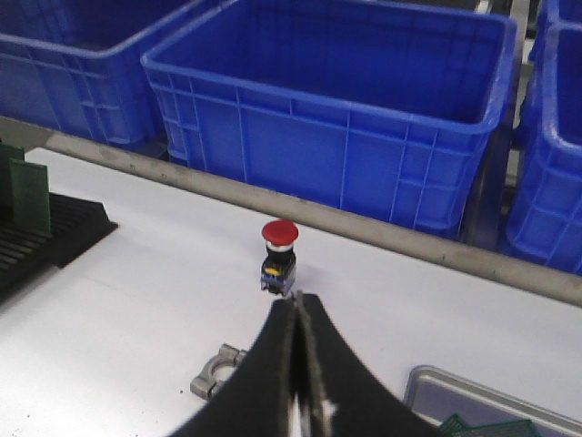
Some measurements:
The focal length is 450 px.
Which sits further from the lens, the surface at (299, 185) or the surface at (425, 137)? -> the surface at (299, 185)
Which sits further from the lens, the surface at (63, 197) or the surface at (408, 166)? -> the surface at (63, 197)
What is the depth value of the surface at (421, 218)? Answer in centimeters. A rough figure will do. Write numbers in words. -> fifty-three centimetres
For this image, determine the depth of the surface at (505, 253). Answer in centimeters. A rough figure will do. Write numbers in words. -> fifty-two centimetres
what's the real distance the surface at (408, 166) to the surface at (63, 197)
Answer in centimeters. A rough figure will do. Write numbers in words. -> forty-two centimetres
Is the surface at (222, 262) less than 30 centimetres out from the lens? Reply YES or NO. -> NO
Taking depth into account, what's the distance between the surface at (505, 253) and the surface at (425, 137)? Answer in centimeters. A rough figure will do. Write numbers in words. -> seventeen centimetres
